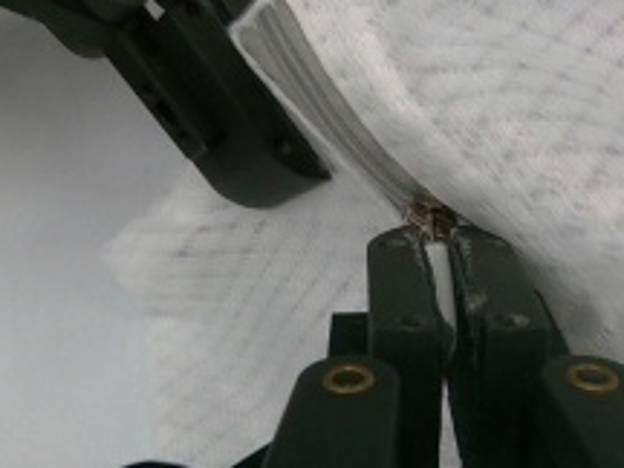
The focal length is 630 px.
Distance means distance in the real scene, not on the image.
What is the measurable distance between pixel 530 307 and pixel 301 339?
0.070 metres

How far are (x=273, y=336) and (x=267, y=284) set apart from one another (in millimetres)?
13

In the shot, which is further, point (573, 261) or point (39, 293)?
point (39, 293)

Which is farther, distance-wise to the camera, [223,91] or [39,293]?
[39,293]

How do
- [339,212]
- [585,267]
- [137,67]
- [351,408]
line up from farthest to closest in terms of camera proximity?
[339,212] > [137,67] > [585,267] > [351,408]

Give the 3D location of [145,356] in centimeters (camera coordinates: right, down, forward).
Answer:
(-3.9, 3.0, 15.7)

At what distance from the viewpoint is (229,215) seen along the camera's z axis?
6.28 inches

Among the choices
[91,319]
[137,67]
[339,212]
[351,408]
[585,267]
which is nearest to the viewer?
[351,408]

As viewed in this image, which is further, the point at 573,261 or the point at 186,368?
the point at 186,368

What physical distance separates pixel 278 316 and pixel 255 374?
14 mm

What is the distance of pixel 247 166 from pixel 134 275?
0.058 meters

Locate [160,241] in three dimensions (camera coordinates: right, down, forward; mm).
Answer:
(-38, 2, 167)

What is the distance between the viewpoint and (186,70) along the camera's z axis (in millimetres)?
119

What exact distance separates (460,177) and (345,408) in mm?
47

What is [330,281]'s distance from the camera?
0.137 metres

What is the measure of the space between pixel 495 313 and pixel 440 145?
0.033m

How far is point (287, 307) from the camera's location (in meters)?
0.143

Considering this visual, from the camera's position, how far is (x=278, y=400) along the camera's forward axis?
0.451ft

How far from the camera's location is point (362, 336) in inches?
3.24

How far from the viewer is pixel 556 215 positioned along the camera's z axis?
0.310ft

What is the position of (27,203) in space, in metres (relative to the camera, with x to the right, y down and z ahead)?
(-0.081, -0.008, 0.194)

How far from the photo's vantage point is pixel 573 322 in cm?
9.3

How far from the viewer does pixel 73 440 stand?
0.512ft
